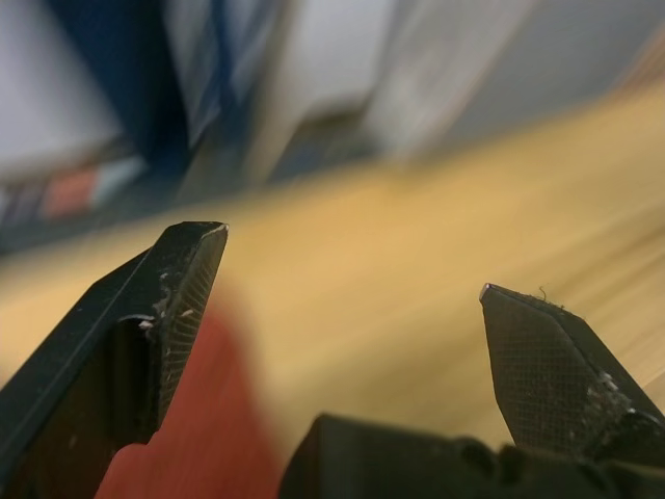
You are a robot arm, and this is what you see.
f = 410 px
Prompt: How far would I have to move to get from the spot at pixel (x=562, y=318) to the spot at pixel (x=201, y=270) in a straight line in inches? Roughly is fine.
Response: roughly 3 inches

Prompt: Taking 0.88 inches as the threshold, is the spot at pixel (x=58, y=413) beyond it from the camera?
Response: Yes

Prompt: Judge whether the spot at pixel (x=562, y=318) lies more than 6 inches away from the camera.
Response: No

